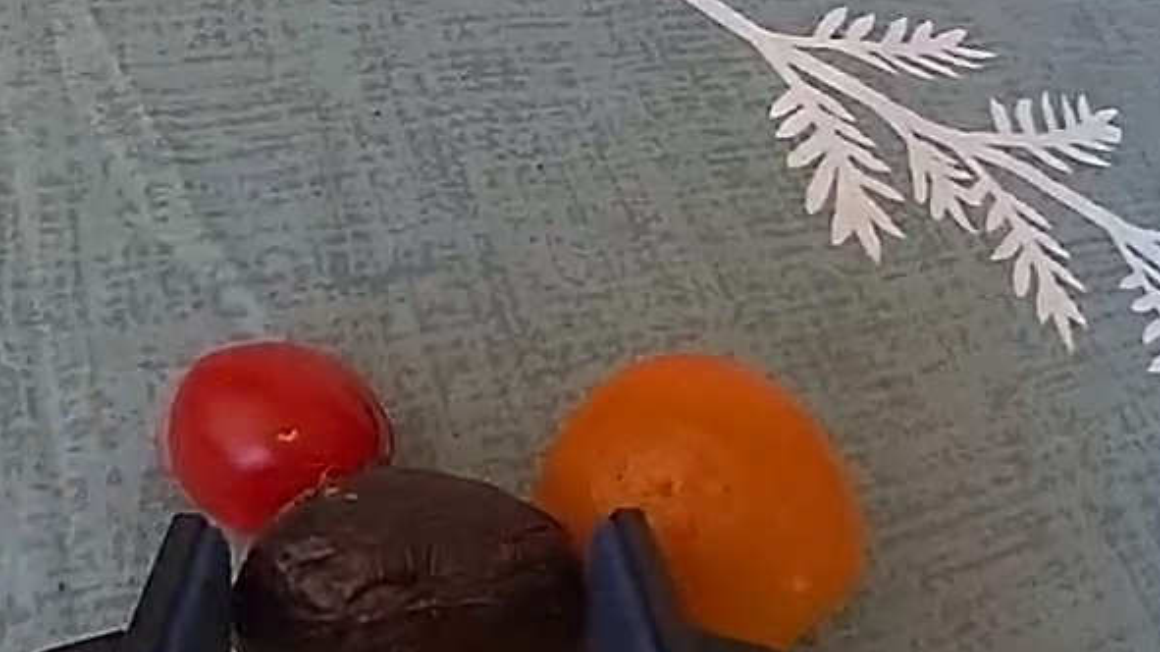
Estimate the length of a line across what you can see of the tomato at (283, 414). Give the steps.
Real size: about 2.7 cm
Opposite edges: (174, 480), (356, 372)
Size in the image = sqrt((356 - 174)^2 + (480 - 372)^2) = 212 px
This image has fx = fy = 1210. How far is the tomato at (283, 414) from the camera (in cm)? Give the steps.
Distance = focal length * real size / size in the image = 1210 * 2.7 / 212 = 15.4 cm
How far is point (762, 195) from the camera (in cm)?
20.8
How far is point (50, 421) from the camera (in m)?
0.163
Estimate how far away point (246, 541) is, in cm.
14.9
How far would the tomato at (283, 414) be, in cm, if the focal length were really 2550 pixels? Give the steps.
Distance = focal length * real size / size in the image = 2550 * 2.7 / 212 = 32.5 cm
